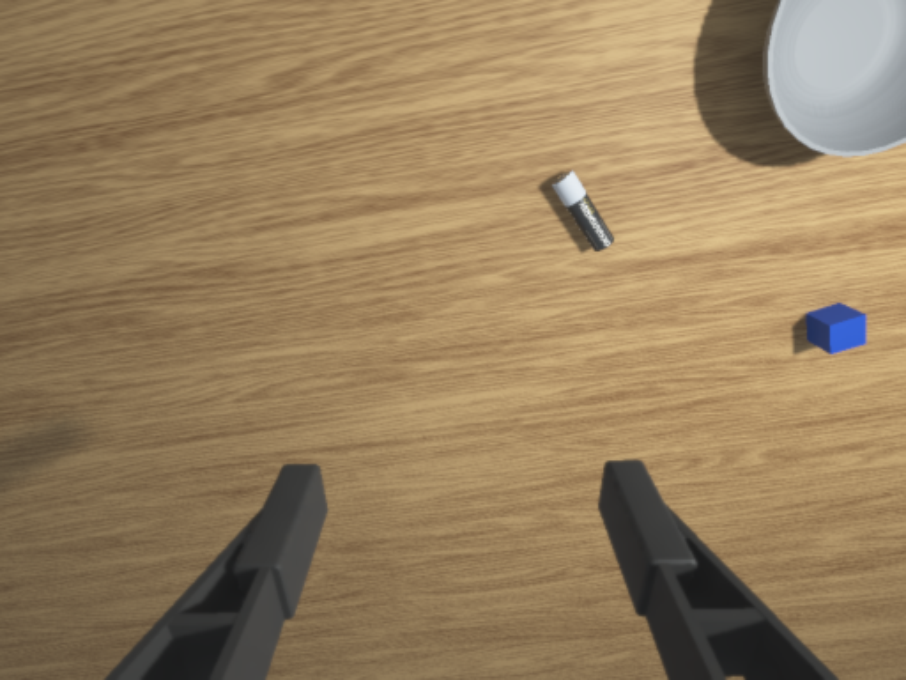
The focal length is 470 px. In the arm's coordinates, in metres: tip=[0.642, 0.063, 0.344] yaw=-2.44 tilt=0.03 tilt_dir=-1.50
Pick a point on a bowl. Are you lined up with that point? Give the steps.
Bowl: at (839, 73)
Where the gripper would land: (452, 244)
Error right in the picture ≈ 0.279 m
Error up in the picture ≈ 0.116 m
Picture right, in the arm's axes = (cos(yaw), sin(yaw)) = (cos(-2.44), sin(-2.44)) = (-0.764, -0.645)
Picture up, in the arm's axes = (-sin(yaw), cos(yaw)) = (0.645, -0.764)
Move = error right × picture right + error up × picture up = 0.279 × (-0.764, -0.645) + 0.116 × (0.645, -0.764) = (-0.138, -0.269) m
Target = tip + move = (0.642, 0.063) + (-0.138, -0.269) = (0.504, -0.206) m
Distance to move = √((-0.138)² + (-0.269)²) = 0.302 m
Lined up (within 0.02 m)? 0.302 ≥ 0.02, so no
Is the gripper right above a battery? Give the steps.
Battery: at (583, 211)
Where the gripper would land: (452, 244)
Error right in the picture ≈ 0.101 m
Error up in the picture ≈ 0.028 m
Picture right, in the arm's axes = (cos(yaw), sin(yaw)) = (cos(-2.44), sin(-2.44)) = (-0.764, -0.645)
Picture up, in the arm's axes = (-sin(yaw), cos(yaw)) = (0.645, -0.764)
Move = error right × picture right + error up × picture up = 0.101 × (-0.764, -0.645) + 0.028 × (0.645, -0.764) = (-0.059, -0.087) m
Target = tip + move = (0.642, 0.063) + (-0.059, -0.087) = (0.583, -0.024) m
Distance to move = √((-0.059)² + (-0.087)²) = 0.105 m
Lined up (within 0.02 m)? 0.105 ≥ 0.02, so no
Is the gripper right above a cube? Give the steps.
Cube: at (836, 328)
Where the gripper would land: (452, 244)
Error right in the picture ≈ 0.318 m
Error up in the picture ≈ -0.072 m
Picture right, in the arm's axes = (cos(yaw), sin(yaw)) = (cos(-2.44), sin(-2.44)) = (-0.764, -0.645)
Picture up, in the arm's axes = (-sin(yaw), cos(yaw)) = (0.645, -0.764)
Move = error right × picture right + error up × picture up = 0.318 × (-0.764, -0.645) + (-0.072) × (0.645, -0.764) = (-0.289, -0.150) m
Target = tip + move = (0.642, 0.063) + (-0.289, -0.150) = (0.353, -0.087) m
Distance to move = √((-0.289)² + (-0.150)²) = 0.326 m
Lined up (within 0.02 m)? 0.326 ≥ 0.02, so no
